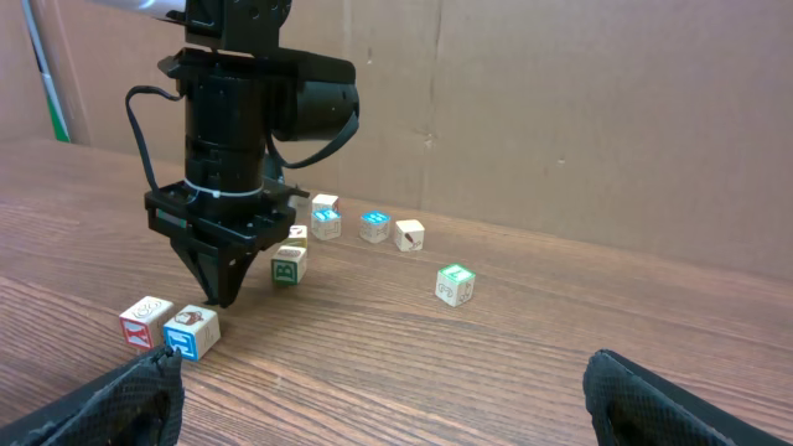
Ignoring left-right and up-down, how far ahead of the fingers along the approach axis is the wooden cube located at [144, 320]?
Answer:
19.3 centimetres
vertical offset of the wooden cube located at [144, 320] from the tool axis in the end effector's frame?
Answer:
down 14.0 centimetres
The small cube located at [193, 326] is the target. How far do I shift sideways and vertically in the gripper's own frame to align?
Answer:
left 16.5 centimetres, then down 14.4 centimetres
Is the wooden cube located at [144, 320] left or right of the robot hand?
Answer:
left
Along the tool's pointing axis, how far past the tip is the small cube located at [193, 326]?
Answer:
19.0 centimetres
